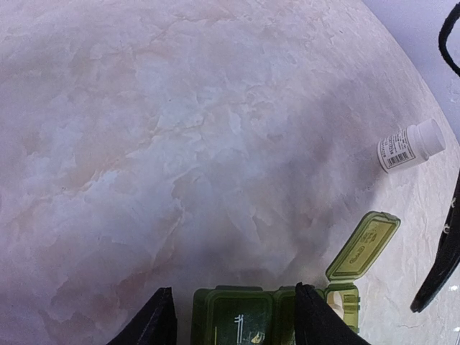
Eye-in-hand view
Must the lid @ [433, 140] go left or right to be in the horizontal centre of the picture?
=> Left
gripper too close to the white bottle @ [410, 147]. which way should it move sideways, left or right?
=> Left
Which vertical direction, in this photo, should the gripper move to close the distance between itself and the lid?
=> Up
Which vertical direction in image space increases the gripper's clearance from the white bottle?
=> Down
